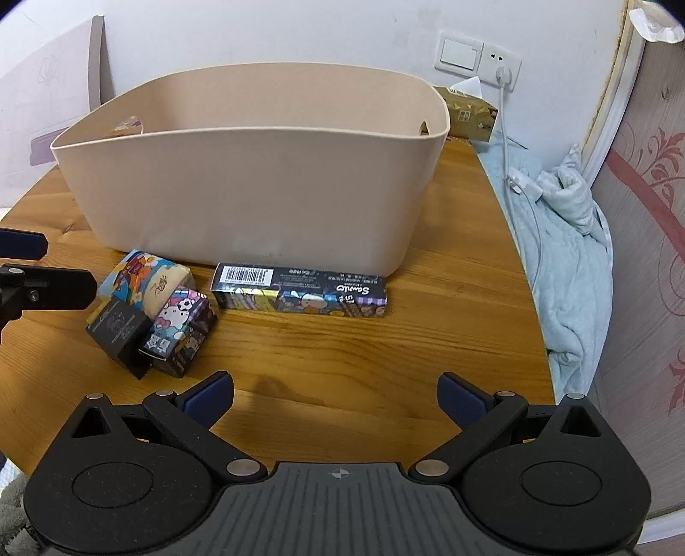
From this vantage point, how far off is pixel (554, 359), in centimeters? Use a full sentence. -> The estimated depth of pixel (554, 359) from the camera is 36.7 centimeters.
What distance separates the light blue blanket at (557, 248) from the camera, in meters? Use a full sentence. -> The distance from the camera to the light blue blanket at (557, 248) is 0.401 meters.
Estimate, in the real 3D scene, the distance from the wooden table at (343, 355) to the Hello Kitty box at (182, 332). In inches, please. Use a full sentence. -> The estimated distance from the Hello Kitty box at (182, 332) to the wooden table at (343, 355) is 3.9 inches.
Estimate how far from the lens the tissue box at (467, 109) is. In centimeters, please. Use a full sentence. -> In camera coordinates, the tissue box at (467, 109) has a depth of 40.6 centimeters.
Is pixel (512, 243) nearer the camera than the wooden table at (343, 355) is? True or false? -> False
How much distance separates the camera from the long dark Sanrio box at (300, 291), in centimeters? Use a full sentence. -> Along the camera's viewing axis, the long dark Sanrio box at (300, 291) is 19.7 centimeters out.
